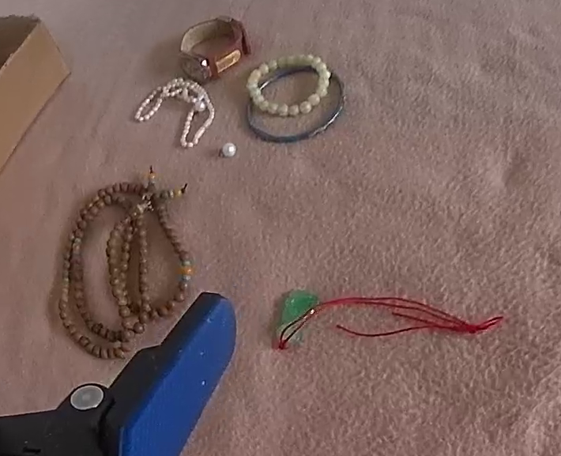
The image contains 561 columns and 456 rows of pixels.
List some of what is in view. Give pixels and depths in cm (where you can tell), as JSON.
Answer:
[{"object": "loose pearl", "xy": [227, 150], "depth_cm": 31.6}, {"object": "watch", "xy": [215, 50], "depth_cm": 38.4}, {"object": "dark bangle", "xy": [294, 92]}, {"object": "brown wooden bead necklace", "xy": [125, 261]}, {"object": "red cord", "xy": [400, 302]}, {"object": "white pearl strand", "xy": [205, 108]}]

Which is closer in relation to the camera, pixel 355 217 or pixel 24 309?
pixel 355 217

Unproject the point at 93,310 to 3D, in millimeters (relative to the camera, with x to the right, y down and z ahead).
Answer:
(-120, 53, 290)

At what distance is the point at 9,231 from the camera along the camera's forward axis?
1.149ft

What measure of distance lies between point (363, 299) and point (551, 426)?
0.370 feet

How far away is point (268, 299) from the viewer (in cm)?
26.2

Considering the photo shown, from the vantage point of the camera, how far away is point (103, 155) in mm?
356

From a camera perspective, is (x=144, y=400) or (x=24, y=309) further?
(x=24, y=309)

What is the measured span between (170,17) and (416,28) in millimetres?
239

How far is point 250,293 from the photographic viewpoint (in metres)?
0.267

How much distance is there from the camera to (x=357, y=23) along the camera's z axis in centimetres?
35.8

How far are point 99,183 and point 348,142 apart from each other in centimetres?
18.5

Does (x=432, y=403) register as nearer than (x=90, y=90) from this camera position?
Yes

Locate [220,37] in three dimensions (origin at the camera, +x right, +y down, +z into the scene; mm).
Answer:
(-57, -157, 391)

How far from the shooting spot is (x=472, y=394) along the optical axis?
0.678ft

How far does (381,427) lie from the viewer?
0.700ft

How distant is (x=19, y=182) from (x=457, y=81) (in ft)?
1.180

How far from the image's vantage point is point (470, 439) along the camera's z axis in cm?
19.7
